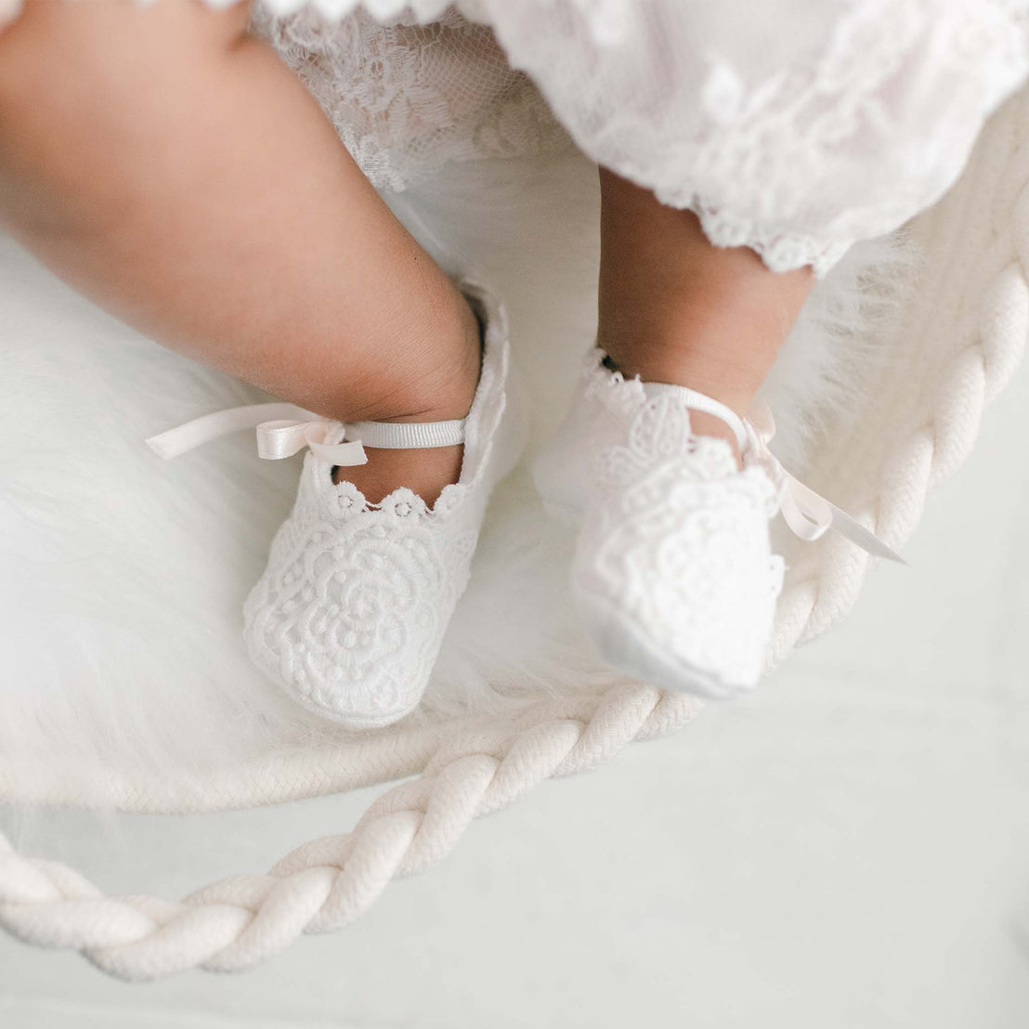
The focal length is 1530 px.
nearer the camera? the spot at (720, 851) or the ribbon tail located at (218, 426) The ribbon tail located at (218, 426).
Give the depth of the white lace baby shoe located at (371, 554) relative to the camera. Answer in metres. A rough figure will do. 0.31 m.
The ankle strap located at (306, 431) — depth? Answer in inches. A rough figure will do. 13 in.
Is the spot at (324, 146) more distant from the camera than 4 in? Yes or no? Yes.
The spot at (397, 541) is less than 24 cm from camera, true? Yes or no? No.
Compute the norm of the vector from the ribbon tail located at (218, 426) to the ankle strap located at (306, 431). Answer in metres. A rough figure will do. 0.03 m.
